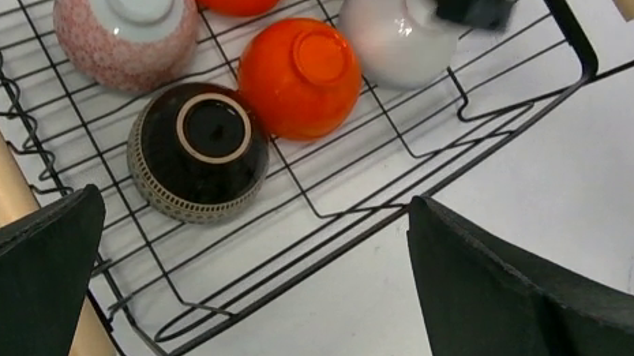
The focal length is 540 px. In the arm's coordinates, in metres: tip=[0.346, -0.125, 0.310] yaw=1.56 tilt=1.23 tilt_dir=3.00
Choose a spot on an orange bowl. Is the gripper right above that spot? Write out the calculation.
Orange bowl: at (299, 77)
Going straight down, the gripper lands at: (136, 276)
Error right in the picture ≈ 0.103 m
Error up in the picture ≈ 0.152 m
Picture right, in the arm's axes = (cos(yaw), sin(yaw)) = (cos(1.56), sin(1.56)) = (0.011, 1.000)
Picture up, in the arm's axes = (-sin(yaw), cos(yaw)) = (-1.000, 0.011)
Move = error right * picture right + error up * picture up = 0.103 * (0.011, 1.000) + 0.152 * (-1.000, 0.011) = (-0.151, 0.105) m
Target = tip + move = (0.346, -0.125) + (-0.151, 0.105) = (0.195, -0.020) m
Distance to move = sqrt((-0.151)^2 + 0.105^2) = 0.184 m
Lined up (within 0.02 m)? 0.184 >= 0.02, so no
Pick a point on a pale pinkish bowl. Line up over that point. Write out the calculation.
Pale pinkish bowl: at (123, 11)
Going straight down, the gripper lands at: (136, 276)
Error right in the picture ≈ -0.035 m
Error up in the picture ≈ 0.179 m
Picture right, in the arm's axes = (cos(yaw), sin(yaw)) = (cos(1.56), sin(1.56)) = (0.011, 1.000)
Picture up, in the arm's axes = (-sin(yaw), cos(yaw)) = (-1.000, 0.011)
Move = error right * picture right + error up * picture up = -0.035 * (0.011, 1.000) + 0.179 * (-1.000, 0.011) = (-0.179, -0.033) m
Target = tip + move = (0.346, -0.125) + (-0.179, -0.033) = (0.167, -0.158) m
Distance to move = sqrt((-0.179)^2 + (-0.033)^2) = 0.182 m
Already lined up (within 0.02 m)? 0.182 >= 0.02, so no
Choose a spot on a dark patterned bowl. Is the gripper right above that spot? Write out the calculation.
Dark patterned bowl: at (197, 143)
Going straight down, the gripper lands at: (136, 276)
Error right in the picture ≈ 0.024 m
Error up in the picture ≈ 0.084 m
Picture right, in the arm's axes = (cos(yaw), sin(yaw)) = (cos(1.56), sin(1.56)) = (0.011, 1.000)
Picture up, in the arm's axes = (-sin(yaw), cos(yaw)) = (-1.000, 0.011)
Move = error right * picture right + error up * picture up = 0.024 * (0.011, 1.000) + 0.084 * (-1.000, 0.011) = (-0.084, 0.025) m
Target = tip + move = (0.346, -0.125) + (-0.084, 0.025) = (0.262, -0.100) m
Distance to move = sqrt((-0.084)^2 + 0.025^2) = 0.088 m
Lined up (within 0.02 m)? 0.088 >= 0.02, so no
